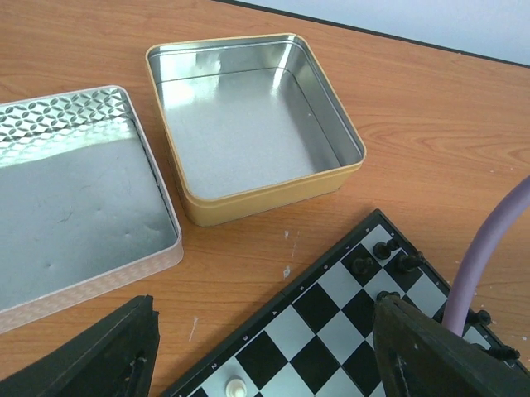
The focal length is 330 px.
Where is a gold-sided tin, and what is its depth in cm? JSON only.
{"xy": [249, 125], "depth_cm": 37.3}
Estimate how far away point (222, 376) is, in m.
0.246
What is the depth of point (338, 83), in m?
0.437
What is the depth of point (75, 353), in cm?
6.1
